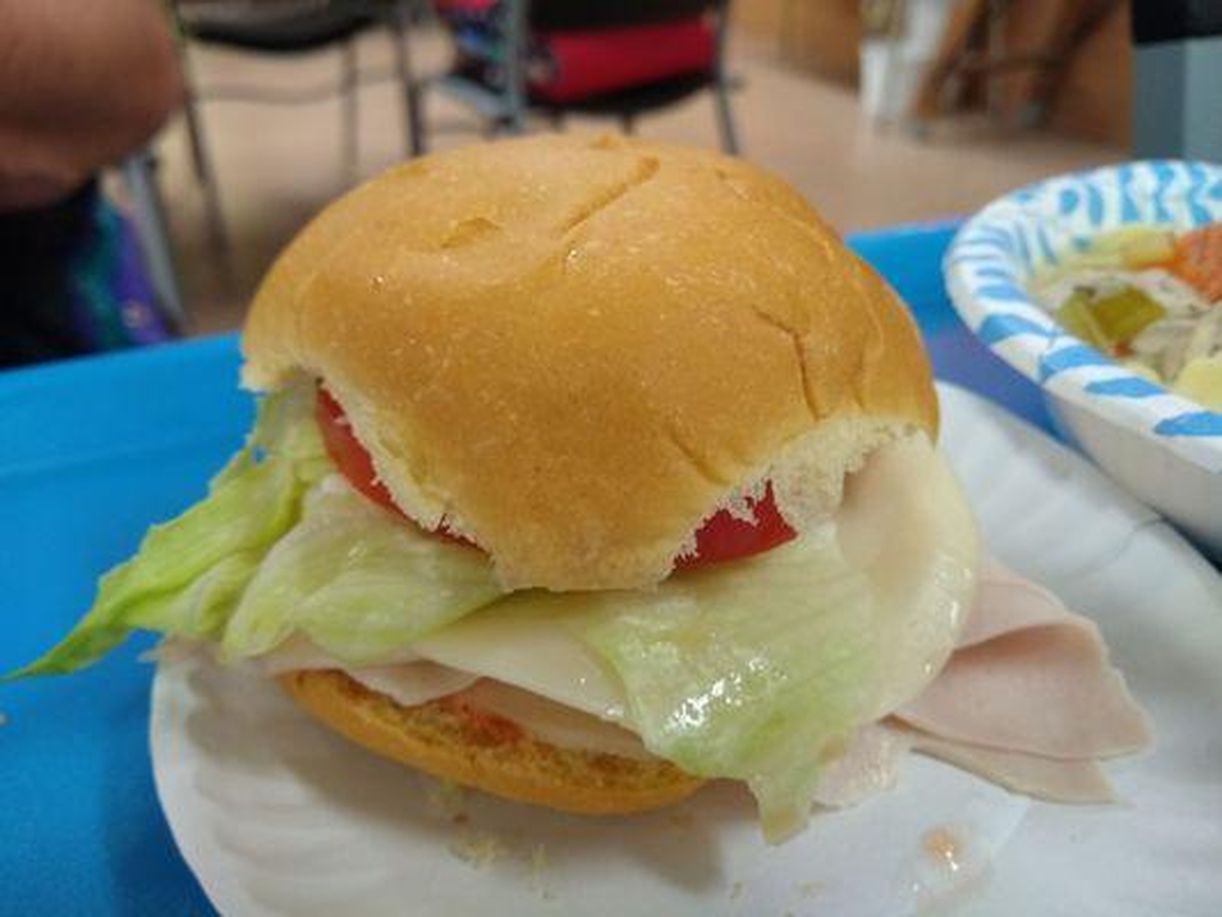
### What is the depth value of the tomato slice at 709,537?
That's 24.7 cm.

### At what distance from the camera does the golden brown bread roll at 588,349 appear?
Estimated at 23.7 cm.

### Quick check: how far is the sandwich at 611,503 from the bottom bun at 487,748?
Estimated: 4.5 cm.

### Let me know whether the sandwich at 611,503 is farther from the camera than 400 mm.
no

